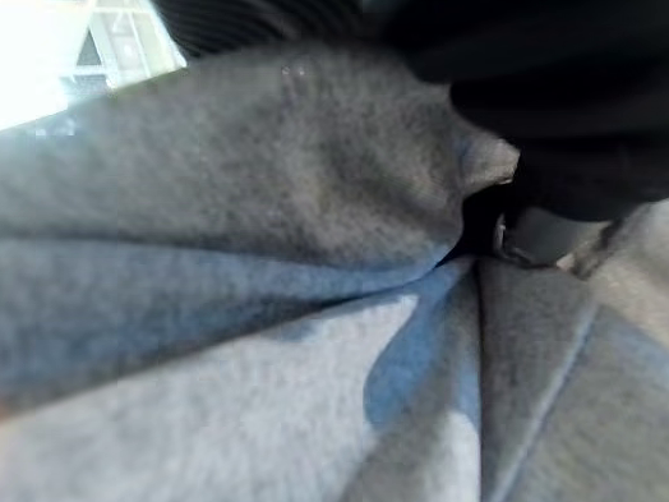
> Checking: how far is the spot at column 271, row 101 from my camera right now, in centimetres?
6.3 cm
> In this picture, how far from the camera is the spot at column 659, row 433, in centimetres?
5.8 cm
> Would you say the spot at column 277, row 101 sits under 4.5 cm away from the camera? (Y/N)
N
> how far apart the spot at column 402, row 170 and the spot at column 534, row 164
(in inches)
0.9 in
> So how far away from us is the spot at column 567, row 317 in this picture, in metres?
0.073 m
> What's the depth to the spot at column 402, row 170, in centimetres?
6.8 cm
